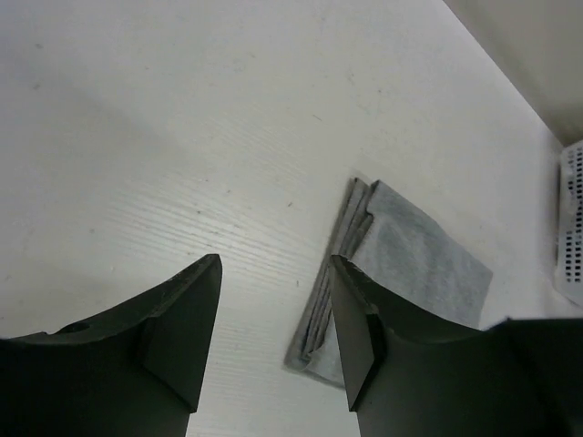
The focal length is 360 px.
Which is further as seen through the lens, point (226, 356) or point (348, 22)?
point (348, 22)

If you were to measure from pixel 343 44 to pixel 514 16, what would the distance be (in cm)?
31.7

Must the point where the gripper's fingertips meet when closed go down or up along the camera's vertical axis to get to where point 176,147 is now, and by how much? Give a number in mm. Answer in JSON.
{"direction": "up", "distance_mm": 69}

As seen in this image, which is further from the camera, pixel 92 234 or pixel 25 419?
pixel 92 234

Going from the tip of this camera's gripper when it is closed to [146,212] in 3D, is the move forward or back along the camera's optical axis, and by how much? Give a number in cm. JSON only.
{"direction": "forward", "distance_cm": 7.8}

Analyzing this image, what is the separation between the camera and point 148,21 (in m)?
0.240

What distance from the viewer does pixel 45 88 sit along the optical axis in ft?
0.663

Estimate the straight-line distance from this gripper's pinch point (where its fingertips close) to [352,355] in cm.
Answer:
5.7

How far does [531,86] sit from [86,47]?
2.162 ft

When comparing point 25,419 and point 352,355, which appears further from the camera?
point 352,355

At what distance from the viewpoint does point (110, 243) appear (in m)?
0.214

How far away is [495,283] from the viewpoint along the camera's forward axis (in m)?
0.477

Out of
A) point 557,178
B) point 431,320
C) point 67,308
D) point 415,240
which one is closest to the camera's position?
point 431,320

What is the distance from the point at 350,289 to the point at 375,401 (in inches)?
1.33

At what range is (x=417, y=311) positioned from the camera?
8.5cm

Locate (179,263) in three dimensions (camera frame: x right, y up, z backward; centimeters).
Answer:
(-7.0, -2.7, -23.7)

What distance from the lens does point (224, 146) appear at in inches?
10.39

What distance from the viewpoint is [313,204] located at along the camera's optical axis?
1.004ft

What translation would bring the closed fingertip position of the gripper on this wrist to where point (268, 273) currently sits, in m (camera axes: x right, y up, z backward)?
(-0.008, -0.022, -0.124)

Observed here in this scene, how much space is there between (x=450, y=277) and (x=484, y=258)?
0.418 feet

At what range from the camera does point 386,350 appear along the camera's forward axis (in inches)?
2.65

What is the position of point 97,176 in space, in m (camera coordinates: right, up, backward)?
(-0.113, 0.029, -0.214)

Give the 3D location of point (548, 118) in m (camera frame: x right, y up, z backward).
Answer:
(0.477, 0.189, -0.634)

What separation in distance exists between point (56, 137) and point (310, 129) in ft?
0.630

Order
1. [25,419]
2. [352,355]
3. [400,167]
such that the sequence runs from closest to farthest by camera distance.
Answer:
[25,419] → [352,355] → [400,167]

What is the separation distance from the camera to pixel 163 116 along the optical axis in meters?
0.240

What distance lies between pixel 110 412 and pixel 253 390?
0.213 meters
